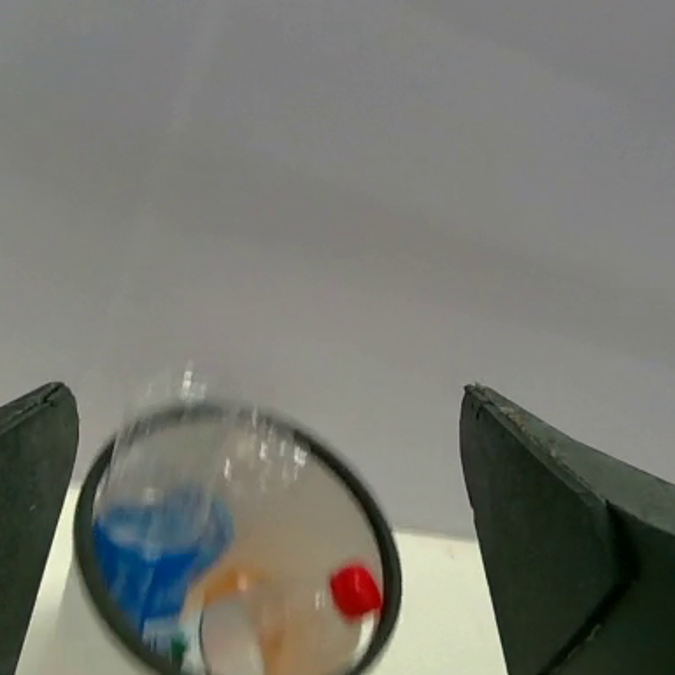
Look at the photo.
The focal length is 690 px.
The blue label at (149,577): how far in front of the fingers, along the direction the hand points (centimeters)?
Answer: 4.5
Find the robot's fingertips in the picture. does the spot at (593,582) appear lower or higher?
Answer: lower
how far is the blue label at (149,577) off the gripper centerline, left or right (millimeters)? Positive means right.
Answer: -70
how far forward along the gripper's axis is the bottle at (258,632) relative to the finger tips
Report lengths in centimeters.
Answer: 3.6
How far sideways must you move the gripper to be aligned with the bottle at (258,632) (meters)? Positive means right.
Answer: -0.014
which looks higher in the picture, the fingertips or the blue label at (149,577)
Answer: the fingertips
